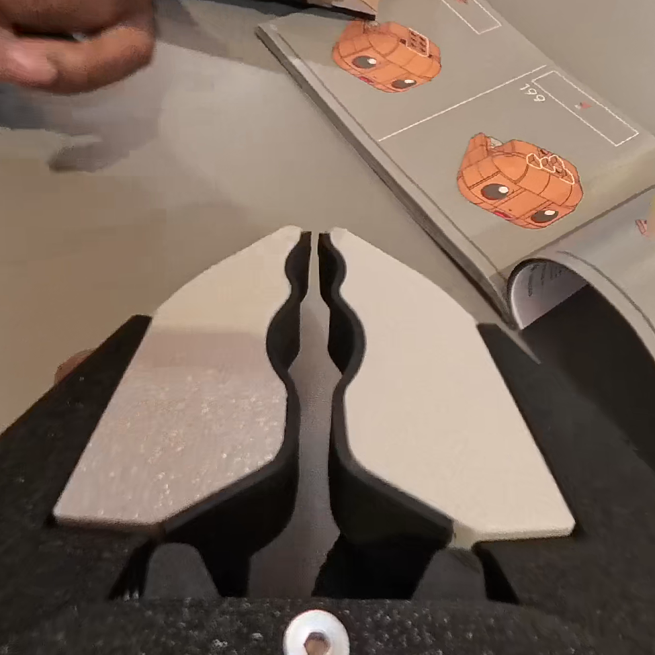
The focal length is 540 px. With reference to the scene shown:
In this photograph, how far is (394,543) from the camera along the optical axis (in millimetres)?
75

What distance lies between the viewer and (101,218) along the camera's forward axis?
0.209 metres

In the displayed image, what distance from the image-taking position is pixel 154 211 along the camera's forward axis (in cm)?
21.4

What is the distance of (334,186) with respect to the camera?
0.231m

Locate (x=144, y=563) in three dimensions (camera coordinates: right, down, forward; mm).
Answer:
(-21, 26, 64)

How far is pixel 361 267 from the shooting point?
0.110 m

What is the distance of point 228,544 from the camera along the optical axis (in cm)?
7.4

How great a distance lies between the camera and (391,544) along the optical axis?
7.5cm

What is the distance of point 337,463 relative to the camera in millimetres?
76

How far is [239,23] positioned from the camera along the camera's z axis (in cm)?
26.3

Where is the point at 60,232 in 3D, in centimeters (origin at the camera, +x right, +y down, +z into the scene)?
(-10.4, -3.8, 20.4)
